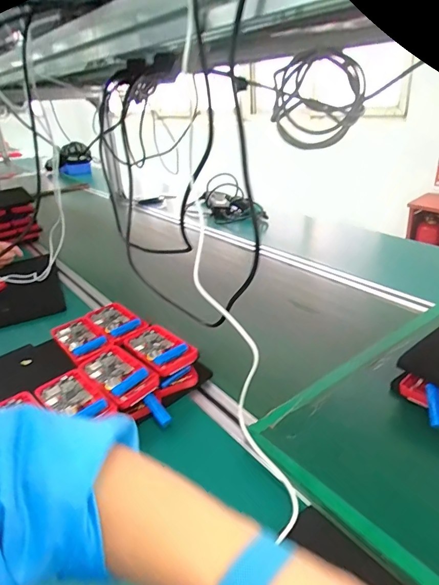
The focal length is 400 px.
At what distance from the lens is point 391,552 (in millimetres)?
350

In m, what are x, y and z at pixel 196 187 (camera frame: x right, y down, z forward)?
(-0.089, -0.412, 1.582)

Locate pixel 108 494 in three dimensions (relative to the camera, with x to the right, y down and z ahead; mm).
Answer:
(-61, 111, 222)

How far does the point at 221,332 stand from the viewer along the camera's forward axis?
0.743 meters

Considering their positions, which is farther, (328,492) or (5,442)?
(328,492)

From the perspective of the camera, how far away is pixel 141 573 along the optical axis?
0.217 m

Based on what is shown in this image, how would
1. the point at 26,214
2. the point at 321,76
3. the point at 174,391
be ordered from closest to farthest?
the point at 174,391 < the point at 321,76 < the point at 26,214

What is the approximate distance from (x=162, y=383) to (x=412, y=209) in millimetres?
1988

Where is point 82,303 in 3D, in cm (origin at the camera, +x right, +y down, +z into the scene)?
(-29.8, 2.4, 87.9)

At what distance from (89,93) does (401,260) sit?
1.665 meters

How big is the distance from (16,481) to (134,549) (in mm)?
74

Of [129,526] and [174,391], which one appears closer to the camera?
[129,526]

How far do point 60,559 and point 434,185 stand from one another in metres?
2.404

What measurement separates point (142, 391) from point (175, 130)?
0.913 metres

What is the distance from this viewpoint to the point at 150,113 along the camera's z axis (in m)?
1.028

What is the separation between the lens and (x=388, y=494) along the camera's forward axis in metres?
0.434

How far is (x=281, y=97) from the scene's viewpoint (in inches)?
24.88

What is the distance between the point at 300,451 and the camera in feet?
1.514

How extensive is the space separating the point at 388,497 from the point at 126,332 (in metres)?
0.419

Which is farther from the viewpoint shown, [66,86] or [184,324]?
[66,86]

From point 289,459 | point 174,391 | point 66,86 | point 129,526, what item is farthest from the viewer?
point 66,86

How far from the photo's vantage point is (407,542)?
41.0 centimetres

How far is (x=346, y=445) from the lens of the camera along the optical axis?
1.530 ft
